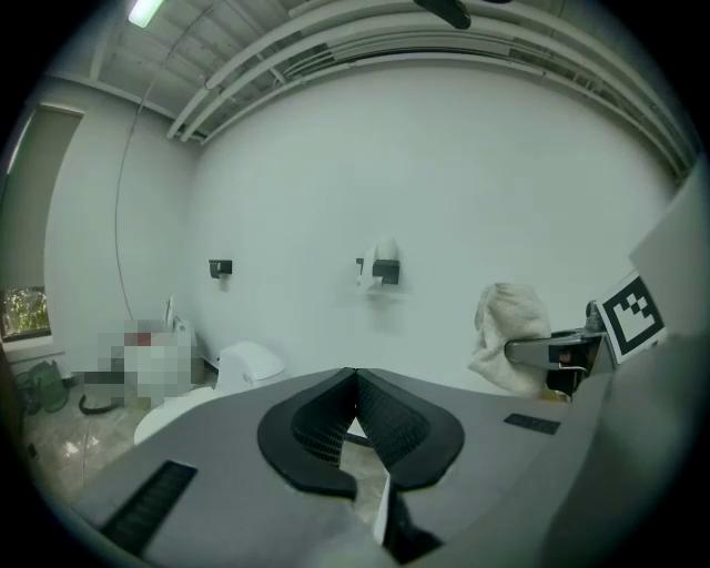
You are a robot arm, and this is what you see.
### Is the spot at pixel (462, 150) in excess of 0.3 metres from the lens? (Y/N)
Y

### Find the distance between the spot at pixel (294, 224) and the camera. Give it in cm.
The spot at pixel (294, 224) sits about 88.0 centimetres away.

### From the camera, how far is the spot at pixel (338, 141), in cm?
It's roughly 77.9 centimetres from the lens.

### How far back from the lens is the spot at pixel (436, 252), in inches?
It's about 26.5 inches away.

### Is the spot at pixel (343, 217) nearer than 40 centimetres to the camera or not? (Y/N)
N

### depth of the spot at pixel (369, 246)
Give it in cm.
About 75.8 centimetres.

